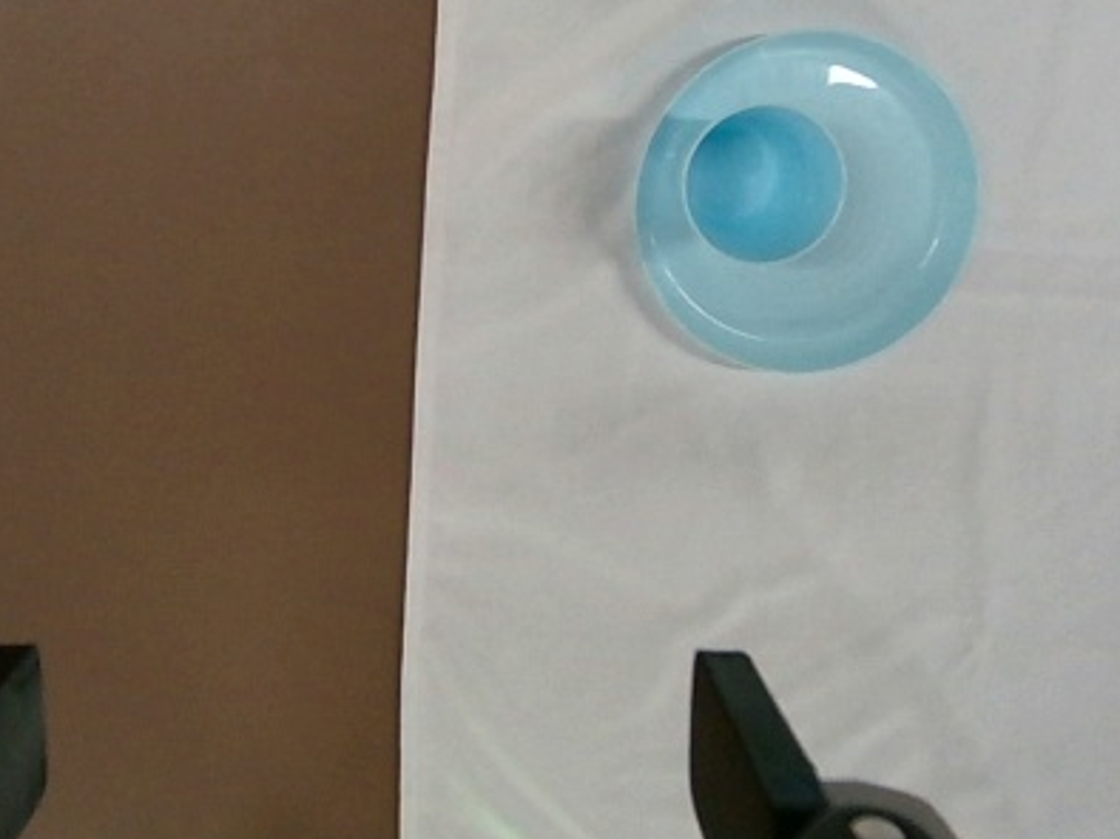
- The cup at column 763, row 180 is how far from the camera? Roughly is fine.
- I'd estimate 59cm.
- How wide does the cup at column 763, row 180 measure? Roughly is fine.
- About 8cm, judging by the image.
